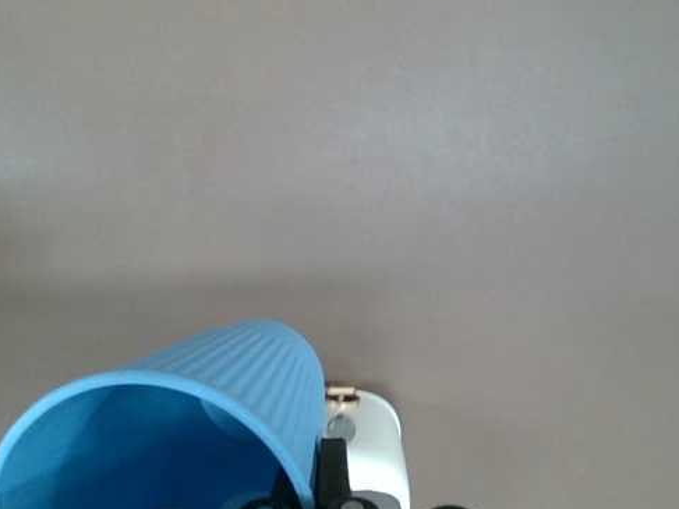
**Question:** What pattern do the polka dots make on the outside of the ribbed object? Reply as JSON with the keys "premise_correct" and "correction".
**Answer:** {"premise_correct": false, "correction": "The outside has straight raised ridges, not polka dots."}

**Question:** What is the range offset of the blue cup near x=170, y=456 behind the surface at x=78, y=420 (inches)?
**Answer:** Just about 1.6 in.

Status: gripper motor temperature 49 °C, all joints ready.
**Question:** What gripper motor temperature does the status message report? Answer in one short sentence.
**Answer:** The gripper motor temperature is 49 °C.

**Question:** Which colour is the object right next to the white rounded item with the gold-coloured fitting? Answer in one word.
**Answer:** Blue

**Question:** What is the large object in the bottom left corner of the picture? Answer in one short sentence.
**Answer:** It is a cup with its open end facing the camera.

